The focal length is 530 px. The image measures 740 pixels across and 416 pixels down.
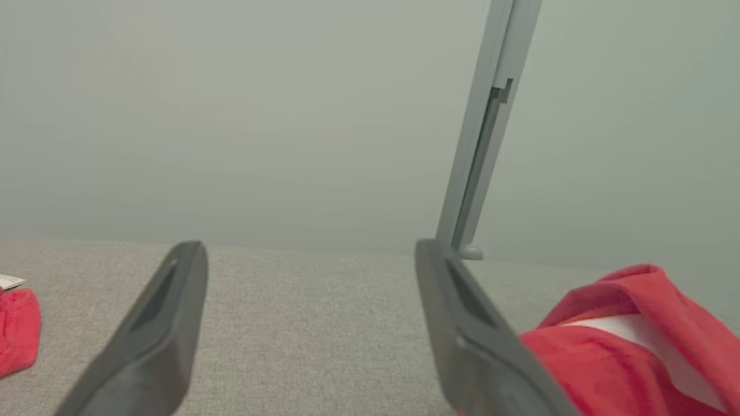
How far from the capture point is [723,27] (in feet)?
2.519

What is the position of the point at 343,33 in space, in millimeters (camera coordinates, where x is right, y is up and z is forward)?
(-35, 221, 672)

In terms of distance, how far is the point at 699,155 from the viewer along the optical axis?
2.780 ft

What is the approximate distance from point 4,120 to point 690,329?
2.410 feet

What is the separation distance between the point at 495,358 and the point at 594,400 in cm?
19.6

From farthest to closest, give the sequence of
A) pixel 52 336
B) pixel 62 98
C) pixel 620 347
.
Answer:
pixel 62 98
pixel 52 336
pixel 620 347

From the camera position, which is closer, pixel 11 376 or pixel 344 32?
pixel 11 376

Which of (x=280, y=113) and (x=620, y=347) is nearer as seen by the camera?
(x=620, y=347)

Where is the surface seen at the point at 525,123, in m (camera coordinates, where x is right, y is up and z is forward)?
(0.222, 0.122, 0.780)

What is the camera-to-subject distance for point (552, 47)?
2.432ft

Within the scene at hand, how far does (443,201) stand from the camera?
0.795 meters

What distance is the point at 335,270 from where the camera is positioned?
45.0cm

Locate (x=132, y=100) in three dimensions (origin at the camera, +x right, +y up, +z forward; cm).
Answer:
(-30.2, 13.7, 65.0)

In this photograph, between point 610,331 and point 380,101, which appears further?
point 380,101

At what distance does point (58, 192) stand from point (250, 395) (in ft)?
1.772

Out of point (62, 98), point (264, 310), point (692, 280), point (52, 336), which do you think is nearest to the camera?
point (52, 336)

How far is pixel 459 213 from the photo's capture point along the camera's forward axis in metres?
0.825

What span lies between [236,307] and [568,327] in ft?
0.708

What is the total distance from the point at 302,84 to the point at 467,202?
0.310 metres

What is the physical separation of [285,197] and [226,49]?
21.3 centimetres

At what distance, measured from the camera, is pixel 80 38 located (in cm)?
61.0

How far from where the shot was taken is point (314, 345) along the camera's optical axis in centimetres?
33.8

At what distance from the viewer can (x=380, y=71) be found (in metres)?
0.700
